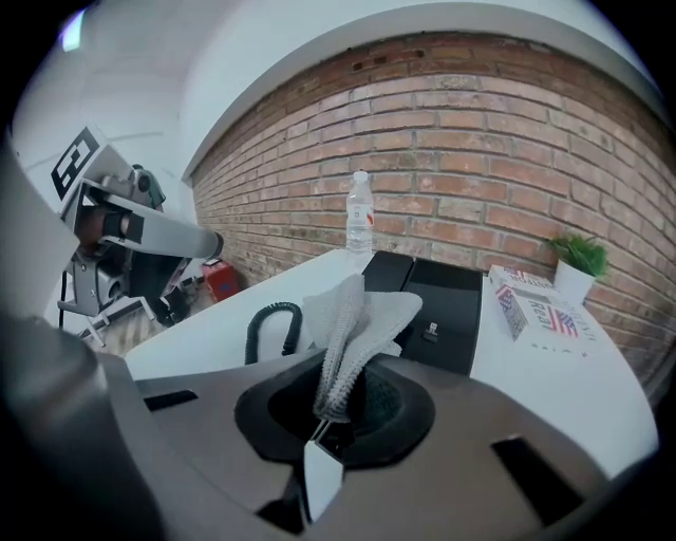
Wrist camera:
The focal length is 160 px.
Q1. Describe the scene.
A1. A fisheye view from a gripper shows it holding a grey-white cloth over a white table against a brick wall. Other things on the table include a clear bottle, a flat black object, a black coiled cord, a printed box and a potted plant. Robotic equipment with a black-and-white marker is on the left.

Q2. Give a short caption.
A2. Gripper holding a cloth above a cluttered white table

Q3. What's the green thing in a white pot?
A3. It's a small potted plant.

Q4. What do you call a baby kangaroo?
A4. A joey

Q5. Depth comparison between the cloth at pixel (355, 317) and the point at (385, 248): which is farther? Use a full sentence.
A5. Of the cloth at pixel (355, 317) and the point at (385, 248), the more distant from the viewpoint is the point at (385, 248).

Q6. Report the point-to-point distance between the point at (385, 248) and the point at (299, 124). Use a full sentence.
A6. The Euclidean distance from the point at (385, 248) to the point at (299, 124) measures 22.6 inches.

Q7. What is the Euclidean distance between the point at (220, 192) and the cloth at pixel (355, 317)? Use a full sentence.
A7. A string stretched from the point at (220, 192) to the cloth at pixel (355, 317) would measure 57.0 inches.

